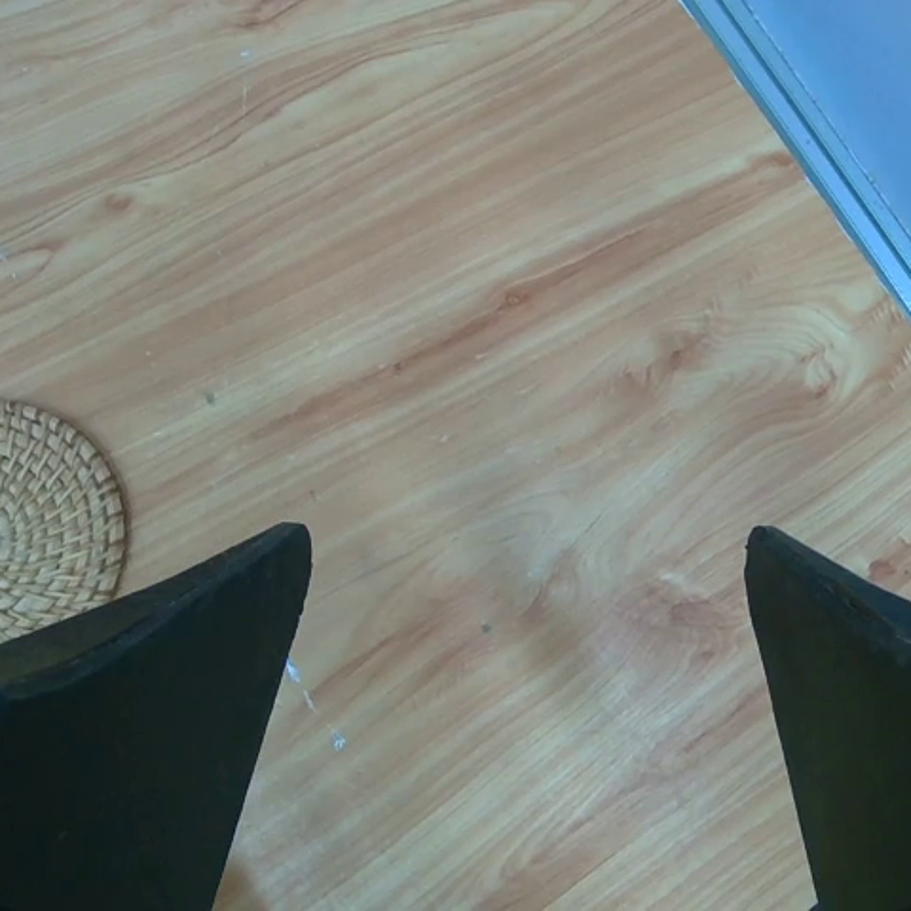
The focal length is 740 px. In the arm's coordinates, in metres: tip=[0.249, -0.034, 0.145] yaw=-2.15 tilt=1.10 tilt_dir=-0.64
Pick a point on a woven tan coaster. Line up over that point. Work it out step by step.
Woven tan coaster: at (40, 520)
Spot straight below the gripper: (496, 582)
Error right in the picture ≈ -0.164 m
Error up in the picture ≈ 0.018 m
Picture right, in the arm's axes = (cos(yaw), sin(yaw)) = (cos(-2.15), sin(-2.15)) = (-0.547, -0.837)
Picture up, in the arm's axes = (-sin(yaw), cos(yaw)) = (0.837, -0.547)
Move = error right × picture right + error up × picture up = -0.164 × (-0.547, -0.837) + 0.018 × (0.837, -0.547) = (0.105, 0.127) m
Target = tip + move = (0.249, -0.034) + (0.105, 0.127) = (0.354, 0.093) m
Length of the move = √(0.105² + 0.127²) = 0.165 m
Lined up already (within 0.02 m)? 0.165 ≥ 0.02, so no
